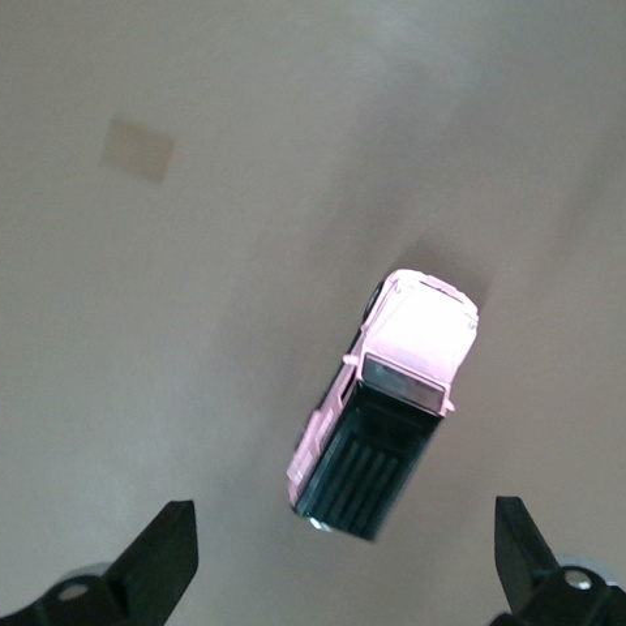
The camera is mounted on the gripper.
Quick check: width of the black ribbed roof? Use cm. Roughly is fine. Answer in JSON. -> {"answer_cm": 4}
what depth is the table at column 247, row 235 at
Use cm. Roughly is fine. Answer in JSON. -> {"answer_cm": 25}
